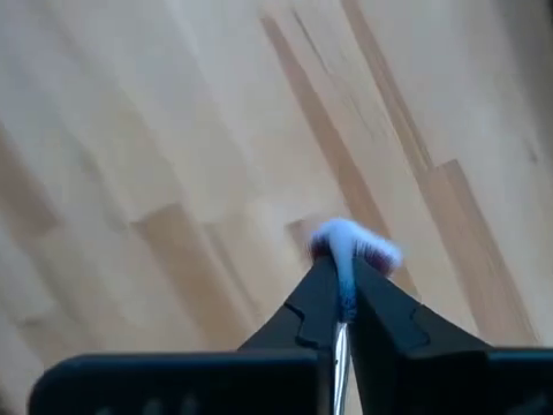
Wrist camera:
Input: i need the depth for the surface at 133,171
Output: ~0.244 m
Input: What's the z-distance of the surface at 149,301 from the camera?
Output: ~0.270 m
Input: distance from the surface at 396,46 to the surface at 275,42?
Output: ~0.066 m
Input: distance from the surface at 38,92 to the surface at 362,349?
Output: ~0.248 m
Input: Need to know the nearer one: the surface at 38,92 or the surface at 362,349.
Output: The surface at 362,349
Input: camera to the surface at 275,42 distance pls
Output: ~0.208 m
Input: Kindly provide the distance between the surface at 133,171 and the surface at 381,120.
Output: ~0.156 m
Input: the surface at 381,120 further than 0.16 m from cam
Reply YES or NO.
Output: YES
